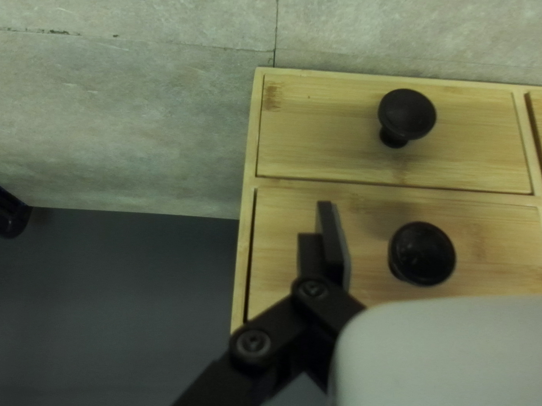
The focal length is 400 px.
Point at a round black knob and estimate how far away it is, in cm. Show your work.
Pixel: (421, 253)
Endpoints: (390, 242), (455, 265)
Apparent span = √((455 − 390)² + (265 − 242)²) = 69 px
Real span ≈ 2.9 cm
Depth = focal length × real span / apparent span = 400 × 2.9 / 69 = 16.8 cm
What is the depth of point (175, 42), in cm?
24.1
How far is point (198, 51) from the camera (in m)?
0.25
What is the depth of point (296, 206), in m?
0.20
